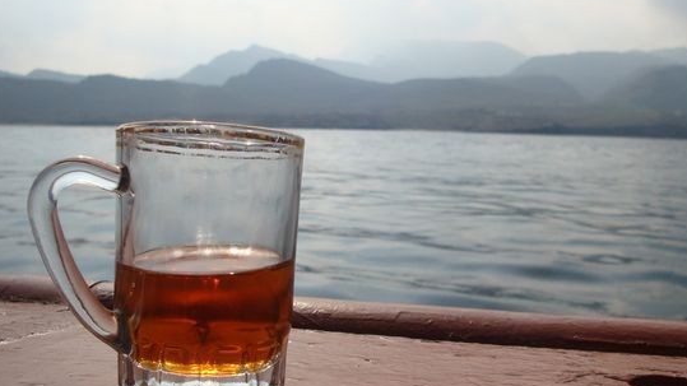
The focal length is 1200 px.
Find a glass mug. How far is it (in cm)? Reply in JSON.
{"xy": [189, 259], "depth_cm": 35.2}
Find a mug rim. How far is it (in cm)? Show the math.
Pixel: (209, 130)
Endpoints: (116, 128), (303, 138)
Size in pixels = √((303 − 116)² + (138 − 128)²) = 187 px
Physical size ≈ 5.6 cm
Distance = focal length × physical size / size in pixels = 1200 × 5.6 / 187 = 35.9 cm
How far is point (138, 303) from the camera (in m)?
0.350
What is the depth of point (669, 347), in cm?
45.3
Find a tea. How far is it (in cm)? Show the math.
Pixel: (205, 308)
Endpoints: (116, 310), (291, 306)
Size in pixels = √((291 − 116)² + (310 − 306)²) = 175 px
Physical size ≈ 5.1 cm
Distance = focal length × physical size / size in pixels = 1200 × 5.1 / 175 = 35.0 cm
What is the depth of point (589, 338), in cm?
45.6
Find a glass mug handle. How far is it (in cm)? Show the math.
Pixel: (59, 243)
Endpoints: (61, 162), (94, 335)
Size in pixels = √((94 − 61)² + (335 − 162)²) = 176 px
Physical size ≈ 5.2 cm
Distance = focal length × physical size / size in pixels = 1200 × 5.2 / 176 = 35.5 cm
